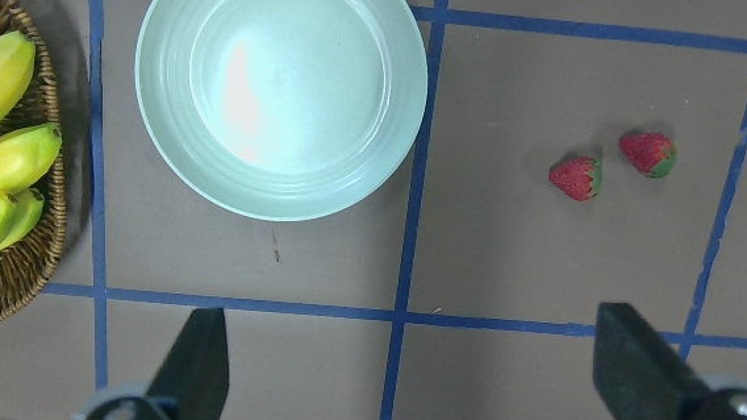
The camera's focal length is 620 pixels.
In which direction and by how much should the end effector translate sideways to align with the plate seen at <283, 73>?
left 7.6 centimeters
How far away along the pointing direction is the plate from the gripper fingertips?
~29.1 centimeters
I need to center on the small red green-capped strawberry seen at <575, 177>. Shift left or right?
right
What's the approach distance from the fingertips to the small red green-capped strawberry seen at <575, 177>?
~28.5 centimeters
Vertically, in the tool's frame, how far is it from the tool tip's line to the plate?
up 4.8 centimeters
